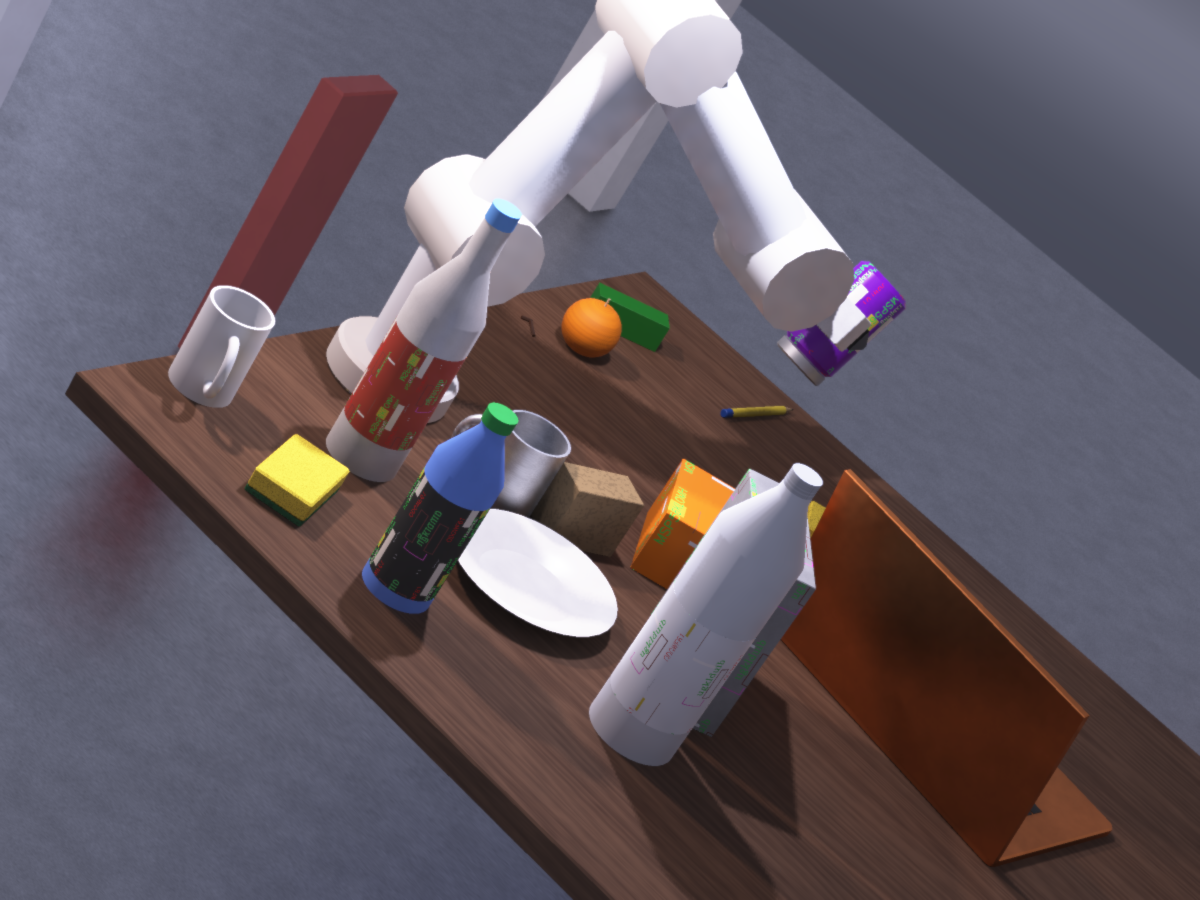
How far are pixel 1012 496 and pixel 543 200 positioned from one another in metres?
3.395

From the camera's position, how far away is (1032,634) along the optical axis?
3.078m

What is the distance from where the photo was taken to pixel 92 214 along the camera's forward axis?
479.5cm

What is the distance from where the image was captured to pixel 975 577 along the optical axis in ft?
10.242

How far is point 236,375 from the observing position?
2548 mm

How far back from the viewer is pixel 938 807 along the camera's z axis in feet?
8.682

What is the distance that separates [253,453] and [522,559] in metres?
0.283

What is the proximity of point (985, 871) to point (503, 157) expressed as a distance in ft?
2.724

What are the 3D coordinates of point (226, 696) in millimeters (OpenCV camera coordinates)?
(-532, 351, 3869)

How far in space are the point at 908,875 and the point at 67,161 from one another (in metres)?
2.835

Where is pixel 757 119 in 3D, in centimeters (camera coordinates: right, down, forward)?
(15.5, -32.4, 266.8)

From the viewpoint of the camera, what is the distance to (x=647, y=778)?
243.4 cm

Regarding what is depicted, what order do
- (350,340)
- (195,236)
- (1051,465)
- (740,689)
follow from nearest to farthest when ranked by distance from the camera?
1. (740,689)
2. (350,340)
3. (195,236)
4. (1051,465)

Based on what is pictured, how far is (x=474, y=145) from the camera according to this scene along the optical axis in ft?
19.405

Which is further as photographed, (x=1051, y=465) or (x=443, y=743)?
(x=1051, y=465)

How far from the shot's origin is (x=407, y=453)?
2610 mm

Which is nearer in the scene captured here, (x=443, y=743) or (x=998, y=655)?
(x=443, y=743)
